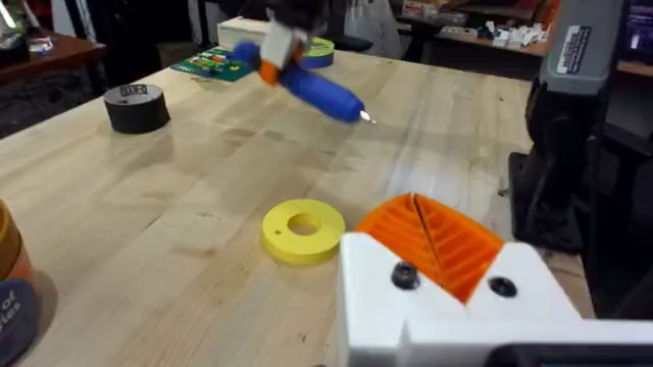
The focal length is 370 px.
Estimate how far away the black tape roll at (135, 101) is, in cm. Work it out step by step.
True size ~ 8.2 cm
Opposite edges: (110, 116), (164, 100)
Size in pixels = sqrt((164 - 110)**2 + (116 - 100)**2) = 56 px
Distance from the camera = focal length * true size / size in pixels = 370 * 8.2 / 56 = 54.2 cm
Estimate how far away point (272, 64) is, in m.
0.465
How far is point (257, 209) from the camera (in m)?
0.442
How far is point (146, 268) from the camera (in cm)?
36.1
